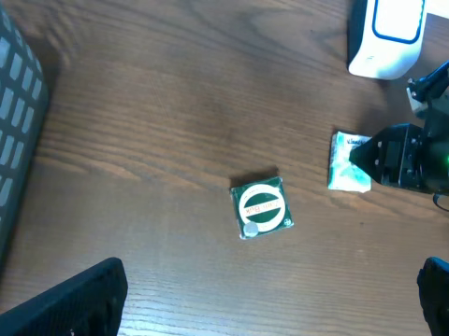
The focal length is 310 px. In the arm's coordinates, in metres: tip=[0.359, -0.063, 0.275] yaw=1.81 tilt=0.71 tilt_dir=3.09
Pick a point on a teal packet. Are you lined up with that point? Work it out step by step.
Teal packet: pixel (349, 178)
Spot straight below the gripper: (210, 246)
Offset right in the picture ≈ 0.176 m
Offset up in the picture ≈ 0.089 m
Picture right, in the arm's axes = (cos(yaw), sin(yaw)) = (cos(1.81), sin(1.81)) = (-0.237, 0.972)
Picture up, in the arm's axes = (-sin(yaw), cos(yaw)) = (-0.972, -0.237)
Move = offset right · picture right + offset up · picture up = 0.176 · (-0.237, 0.972) + 0.089 · (-0.972, -0.237) = (-0.128, 0.150) m
New position = tip + move = (0.359, -0.063) + (-0.128, 0.150) = (0.231, 0.087) m
Length of the move = √((-0.128)² + 0.150²) = 0.197 m
Lined up (within 0.02 m)? 0.197 ≥ 0.02, so no
